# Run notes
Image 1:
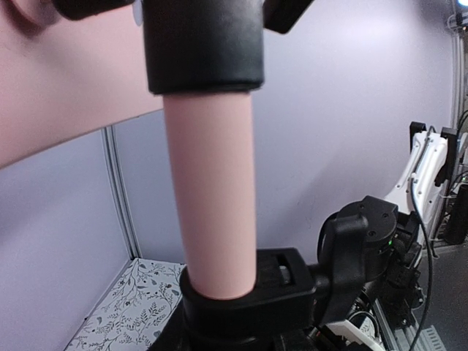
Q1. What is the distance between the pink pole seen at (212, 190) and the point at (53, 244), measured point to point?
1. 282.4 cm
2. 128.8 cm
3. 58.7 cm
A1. 3

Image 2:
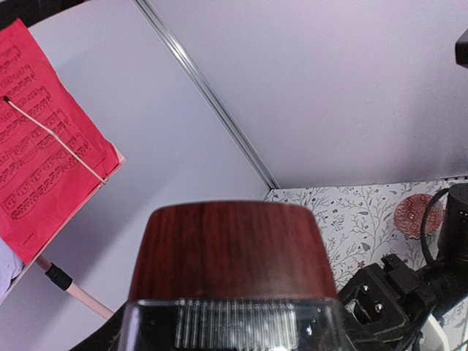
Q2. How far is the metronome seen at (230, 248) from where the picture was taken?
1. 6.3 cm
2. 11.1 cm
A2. 1

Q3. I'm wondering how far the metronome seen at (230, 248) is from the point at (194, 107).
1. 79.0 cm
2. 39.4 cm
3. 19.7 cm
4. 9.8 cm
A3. 1

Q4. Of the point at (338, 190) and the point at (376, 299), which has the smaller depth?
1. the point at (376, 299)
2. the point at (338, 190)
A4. 1

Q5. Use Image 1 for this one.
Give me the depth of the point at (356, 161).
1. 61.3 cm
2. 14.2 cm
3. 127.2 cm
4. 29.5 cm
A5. 1

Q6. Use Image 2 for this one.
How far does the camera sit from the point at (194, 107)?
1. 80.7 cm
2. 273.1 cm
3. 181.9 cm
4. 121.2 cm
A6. 1

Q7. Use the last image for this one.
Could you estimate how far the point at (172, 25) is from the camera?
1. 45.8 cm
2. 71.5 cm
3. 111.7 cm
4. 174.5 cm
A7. 2

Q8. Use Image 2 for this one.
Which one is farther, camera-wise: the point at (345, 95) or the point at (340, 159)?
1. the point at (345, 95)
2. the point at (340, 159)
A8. 2

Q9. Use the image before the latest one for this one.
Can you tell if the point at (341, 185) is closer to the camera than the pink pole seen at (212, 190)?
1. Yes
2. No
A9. 2

